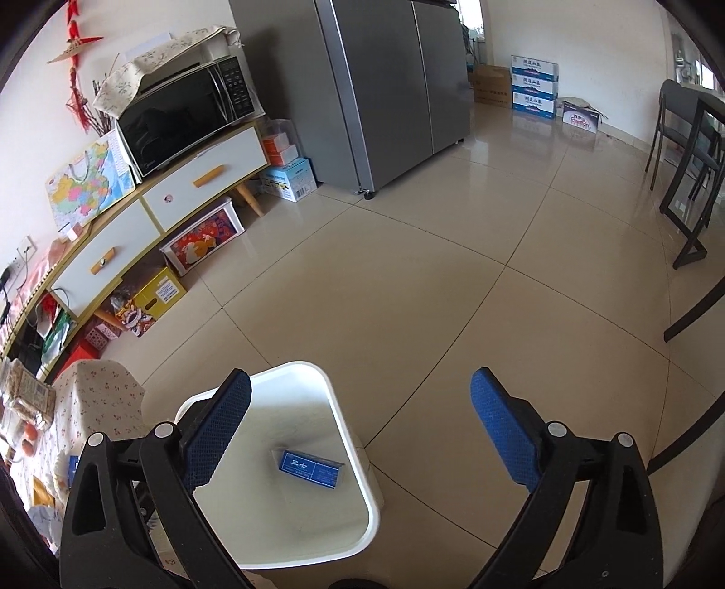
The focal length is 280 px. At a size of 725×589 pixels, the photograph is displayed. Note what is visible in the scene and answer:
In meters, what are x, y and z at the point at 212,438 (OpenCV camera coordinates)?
(-0.047, 0.045, 0.070)

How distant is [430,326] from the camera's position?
24.31 inches

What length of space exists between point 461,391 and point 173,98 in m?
1.112

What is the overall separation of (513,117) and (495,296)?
6.274ft

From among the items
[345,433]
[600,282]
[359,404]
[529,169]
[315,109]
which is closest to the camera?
[345,433]

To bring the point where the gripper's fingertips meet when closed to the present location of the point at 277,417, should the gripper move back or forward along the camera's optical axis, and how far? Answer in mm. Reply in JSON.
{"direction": "forward", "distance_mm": 233}

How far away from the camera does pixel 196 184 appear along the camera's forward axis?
31.26 inches

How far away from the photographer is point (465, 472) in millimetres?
403

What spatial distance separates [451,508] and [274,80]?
1.387m

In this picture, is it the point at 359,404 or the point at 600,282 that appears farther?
the point at 600,282

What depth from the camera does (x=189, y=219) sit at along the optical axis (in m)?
0.887

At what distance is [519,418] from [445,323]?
567 mm

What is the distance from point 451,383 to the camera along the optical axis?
0.521 m

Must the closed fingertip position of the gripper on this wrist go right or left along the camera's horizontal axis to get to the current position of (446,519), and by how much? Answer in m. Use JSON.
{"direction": "right", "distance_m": 0.144}

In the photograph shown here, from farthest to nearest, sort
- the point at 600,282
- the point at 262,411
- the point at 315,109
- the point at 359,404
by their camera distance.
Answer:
the point at 315,109
the point at 600,282
the point at 359,404
the point at 262,411

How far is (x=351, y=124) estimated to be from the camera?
2.577ft

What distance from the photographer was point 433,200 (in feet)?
3.094

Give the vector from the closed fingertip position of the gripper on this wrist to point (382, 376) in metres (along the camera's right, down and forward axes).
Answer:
(0.039, 0.130, 0.433)

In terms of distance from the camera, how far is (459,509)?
0.359 m

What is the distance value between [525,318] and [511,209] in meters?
0.464

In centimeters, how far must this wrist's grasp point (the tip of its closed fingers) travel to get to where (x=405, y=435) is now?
41.9

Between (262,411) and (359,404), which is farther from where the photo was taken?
(359,404)

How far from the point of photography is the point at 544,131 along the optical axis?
1382 millimetres

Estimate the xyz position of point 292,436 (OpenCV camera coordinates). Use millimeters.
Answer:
(-120, 240, 422)

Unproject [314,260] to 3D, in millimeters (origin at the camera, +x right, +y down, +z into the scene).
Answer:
(-148, -108, 842)

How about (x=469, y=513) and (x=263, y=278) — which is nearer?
(x=469, y=513)

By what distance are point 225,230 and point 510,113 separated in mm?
2290
